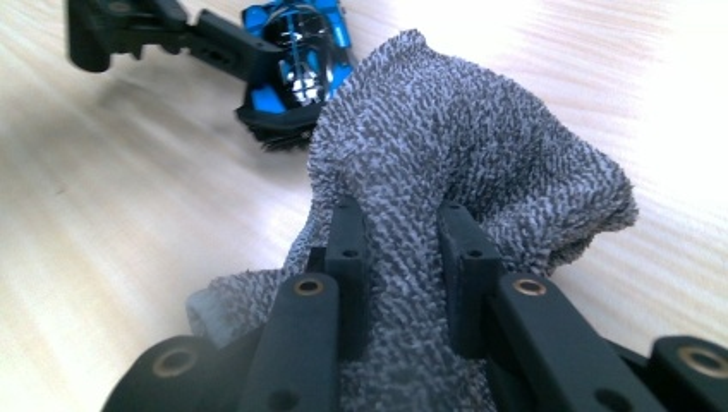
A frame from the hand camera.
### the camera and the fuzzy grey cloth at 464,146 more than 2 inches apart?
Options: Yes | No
Yes

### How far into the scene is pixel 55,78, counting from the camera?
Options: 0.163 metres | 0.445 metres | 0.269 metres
0.269 metres

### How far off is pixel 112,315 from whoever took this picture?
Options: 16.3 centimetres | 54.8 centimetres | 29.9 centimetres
16.3 centimetres

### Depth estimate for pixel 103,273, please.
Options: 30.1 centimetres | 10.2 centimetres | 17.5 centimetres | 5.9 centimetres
17.5 centimetres

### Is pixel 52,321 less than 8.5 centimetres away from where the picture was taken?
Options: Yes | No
No

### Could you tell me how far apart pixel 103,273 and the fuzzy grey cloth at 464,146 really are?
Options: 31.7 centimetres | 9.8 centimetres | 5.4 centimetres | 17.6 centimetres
17.6 centimetres

